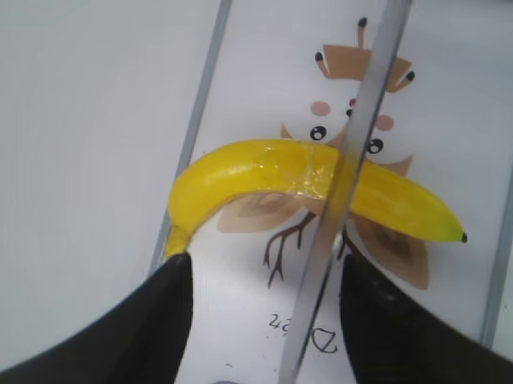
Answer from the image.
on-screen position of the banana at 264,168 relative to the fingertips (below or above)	above
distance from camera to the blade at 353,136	258mm
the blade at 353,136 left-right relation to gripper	right
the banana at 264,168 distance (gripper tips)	125mm
